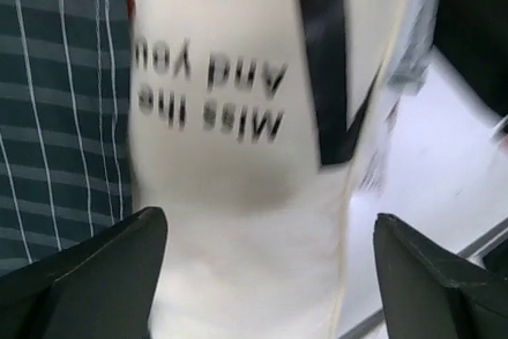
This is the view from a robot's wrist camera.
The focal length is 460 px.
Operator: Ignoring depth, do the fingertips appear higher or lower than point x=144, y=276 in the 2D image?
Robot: higher
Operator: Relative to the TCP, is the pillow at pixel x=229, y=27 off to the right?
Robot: no
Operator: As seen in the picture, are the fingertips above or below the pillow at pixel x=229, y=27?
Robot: below
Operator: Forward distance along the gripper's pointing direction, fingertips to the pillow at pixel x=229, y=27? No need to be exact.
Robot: about 5 centimeters
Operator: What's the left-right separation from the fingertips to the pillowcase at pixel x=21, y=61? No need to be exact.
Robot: left by 13 centimeters
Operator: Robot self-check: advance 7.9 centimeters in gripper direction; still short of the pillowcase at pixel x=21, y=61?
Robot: yes
